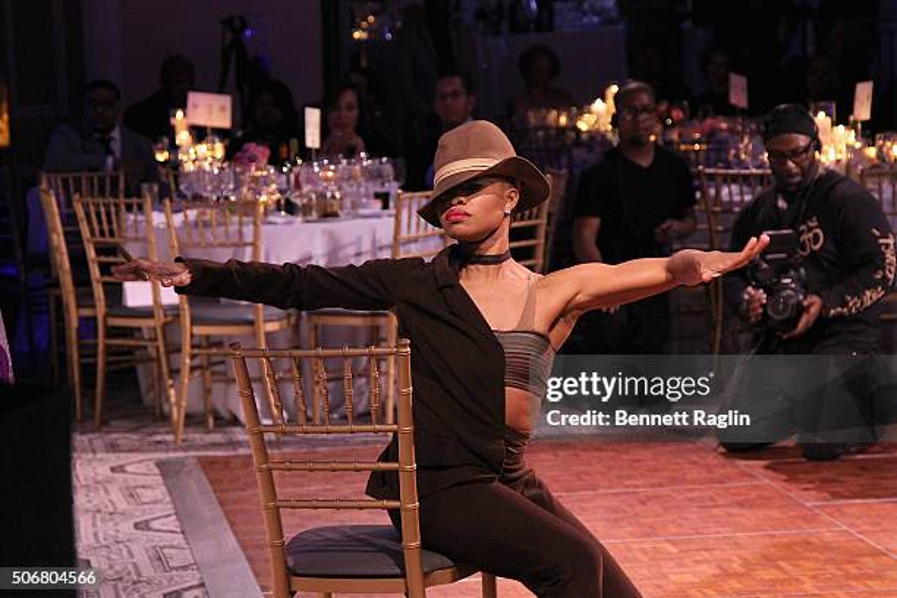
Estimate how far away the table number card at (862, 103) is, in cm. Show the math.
Opposite edges: (864, 81), (860, 121)
Real size ≈ 19.5 cm
Size in the image = √((864 − 860)² + (121 − 81)²) = 40 px
Focal length ≈ 2910 px
Distance = focal length × real size ÷ size in the image = 2910 × 19.5 ÷ 40 = 1418.6 cm
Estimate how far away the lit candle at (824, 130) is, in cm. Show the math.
Opposite edges: (819, 111), (827, 143)
Real size ≈ 14.3 cm
Size in the image = √((827 − 819)² + (143 − 111)²) = 33 px
Distance = focal length × real size ÷ size in the image = 2910 × 14.3 ÷ 33 = 1261.0 cm
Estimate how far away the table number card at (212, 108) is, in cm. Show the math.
Opposite edges: (185, 110), (233, 110)
Real size ≈ 24.8 cm
Size in the image = 233 − 185 = 48 px
Distance = focal length × real size ÷ size in the image = 2910 × 24.8 ÷ 48 = 1503.5 cm
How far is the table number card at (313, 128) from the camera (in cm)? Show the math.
Opposite edges: (312, 106), (312, 149)
Real size ≈ 20.5 cm
Size in the image = 149 − 106 = 43 px
Distance = focal length × real size ÷ size in the image = 2910 × 20.5 ÷ 43 = 1387.3 cm
